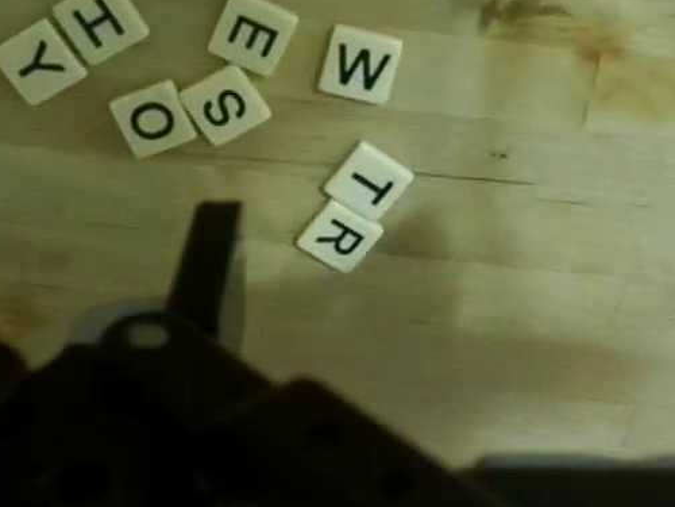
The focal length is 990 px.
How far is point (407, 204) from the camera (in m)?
0.286
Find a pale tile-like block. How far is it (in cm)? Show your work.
Position in the image: (254, 29)
Opposite edges: (220, 19), (286, 48)
Size in pixels = √((286 - 220)² + (48 - 19)²) = 72 px
Physical size ≈ 1.9 cm
Depth = focal length × physical size / size in pixels = 990 × 1.9 / 72 = 26.1 cm
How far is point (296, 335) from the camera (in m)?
0.307
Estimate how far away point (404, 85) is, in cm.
26.9
